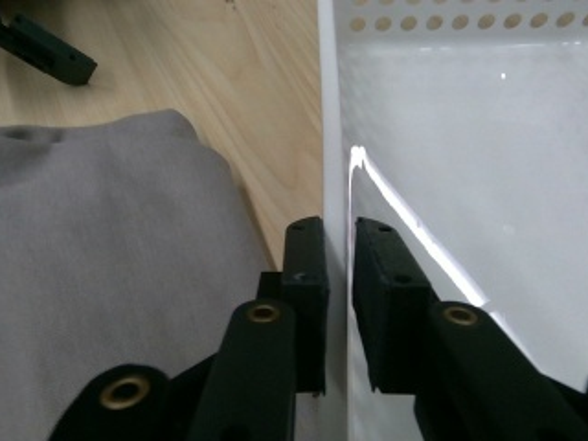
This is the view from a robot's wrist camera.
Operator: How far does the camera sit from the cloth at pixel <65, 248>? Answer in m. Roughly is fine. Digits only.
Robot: 0.13
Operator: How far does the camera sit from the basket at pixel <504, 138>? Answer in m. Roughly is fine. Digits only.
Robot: 0.20
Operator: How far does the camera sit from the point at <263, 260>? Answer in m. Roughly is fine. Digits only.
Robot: 0.17
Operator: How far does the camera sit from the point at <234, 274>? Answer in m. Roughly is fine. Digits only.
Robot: 0.15
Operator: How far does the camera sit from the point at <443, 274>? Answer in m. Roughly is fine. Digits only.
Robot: 0.17
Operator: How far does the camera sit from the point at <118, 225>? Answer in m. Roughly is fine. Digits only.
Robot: 0.14
